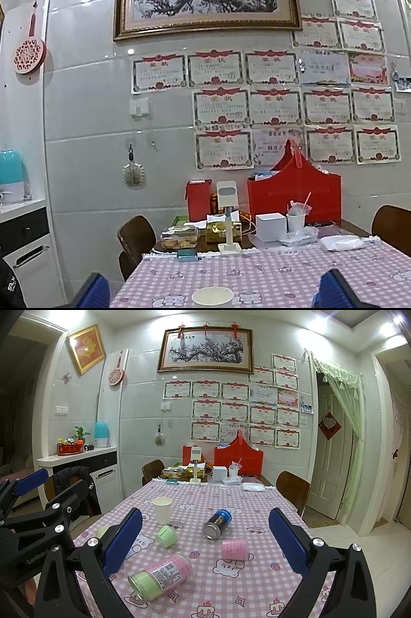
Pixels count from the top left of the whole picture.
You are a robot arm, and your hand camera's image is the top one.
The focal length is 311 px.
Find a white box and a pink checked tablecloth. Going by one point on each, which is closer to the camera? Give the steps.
White box: at (270, 227), depth ≈ 110.7 cm
Pink checked tablecloth: at (261, 274), depth ≈ 81.8 cm
Comparison: 81.8 < 110.7
Closer to the camera: pink checked tablecloth
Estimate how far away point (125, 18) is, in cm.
140.5
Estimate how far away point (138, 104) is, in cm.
147.6
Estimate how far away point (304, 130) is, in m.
1.473
